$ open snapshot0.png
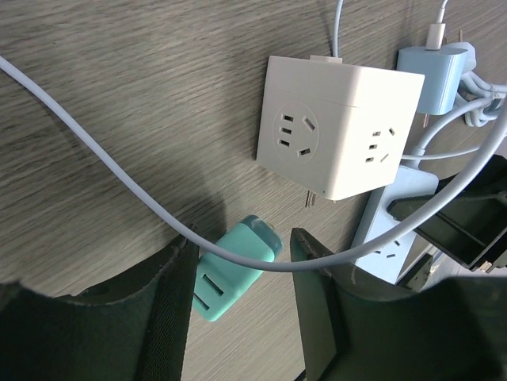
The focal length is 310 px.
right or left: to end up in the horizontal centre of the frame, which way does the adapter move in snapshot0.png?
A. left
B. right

A

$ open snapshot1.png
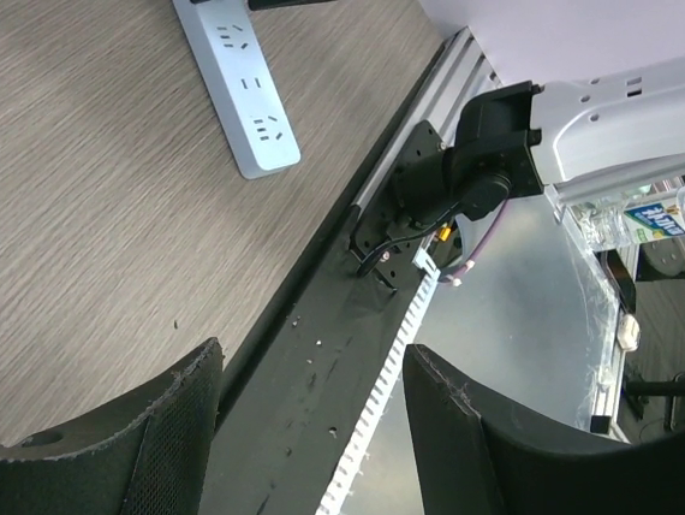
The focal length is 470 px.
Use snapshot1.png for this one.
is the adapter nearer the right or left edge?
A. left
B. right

A

